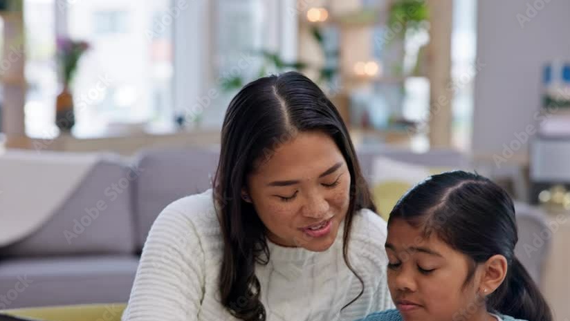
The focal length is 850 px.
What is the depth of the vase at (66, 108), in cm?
479.7
